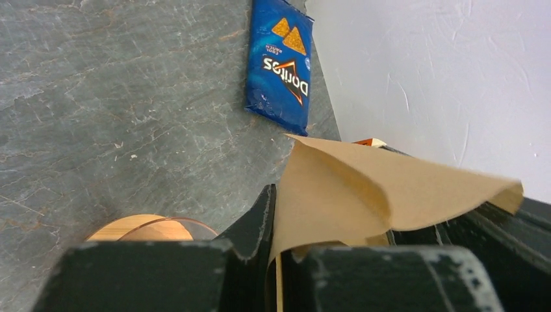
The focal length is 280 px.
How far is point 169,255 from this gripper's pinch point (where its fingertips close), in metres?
0.117

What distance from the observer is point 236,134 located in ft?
1.728

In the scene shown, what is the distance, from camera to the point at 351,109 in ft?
2.452

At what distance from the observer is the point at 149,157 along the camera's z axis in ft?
1.369

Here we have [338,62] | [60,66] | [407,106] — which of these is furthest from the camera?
[338,62]

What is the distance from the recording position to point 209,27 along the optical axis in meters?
0.521

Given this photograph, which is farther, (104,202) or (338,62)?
(338,62)

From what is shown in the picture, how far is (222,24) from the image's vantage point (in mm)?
542

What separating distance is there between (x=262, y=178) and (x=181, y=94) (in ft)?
0.701

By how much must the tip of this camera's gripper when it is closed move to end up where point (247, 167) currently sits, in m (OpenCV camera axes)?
(-0.059, 0.002, 0.383)

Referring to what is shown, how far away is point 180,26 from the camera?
1.584 ft

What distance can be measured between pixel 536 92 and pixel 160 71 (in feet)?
2.131

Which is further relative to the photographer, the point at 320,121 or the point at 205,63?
the point at 320,121

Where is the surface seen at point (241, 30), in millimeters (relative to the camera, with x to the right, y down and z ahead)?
(-79, -257, 572)

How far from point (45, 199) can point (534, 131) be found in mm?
771

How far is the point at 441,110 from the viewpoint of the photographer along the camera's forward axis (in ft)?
1.990

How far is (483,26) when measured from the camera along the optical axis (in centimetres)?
52.5

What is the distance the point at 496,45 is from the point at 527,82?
87 millimetres

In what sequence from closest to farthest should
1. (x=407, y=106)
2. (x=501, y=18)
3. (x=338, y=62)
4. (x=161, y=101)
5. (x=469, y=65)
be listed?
(x=161, y=101) < (x=501, y=18) < (x=469, y=65) < (x=407, y=106) < (x=338, y=62)

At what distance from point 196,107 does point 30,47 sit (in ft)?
0.725

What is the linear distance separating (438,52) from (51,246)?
2.403 ft

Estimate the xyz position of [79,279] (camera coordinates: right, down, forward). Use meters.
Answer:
(-0.022, 0.014, 0.031)

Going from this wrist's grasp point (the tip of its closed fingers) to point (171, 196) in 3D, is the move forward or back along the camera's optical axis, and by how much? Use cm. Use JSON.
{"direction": "forward", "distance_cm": 28.0}

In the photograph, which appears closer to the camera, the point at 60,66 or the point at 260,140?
the point at 60,66

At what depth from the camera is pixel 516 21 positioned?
0.491 m

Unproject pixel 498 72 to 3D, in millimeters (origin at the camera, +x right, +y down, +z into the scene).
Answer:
(412, -159, 525)

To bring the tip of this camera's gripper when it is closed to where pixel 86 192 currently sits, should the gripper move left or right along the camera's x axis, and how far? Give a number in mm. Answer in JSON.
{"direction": "left", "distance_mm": 248}
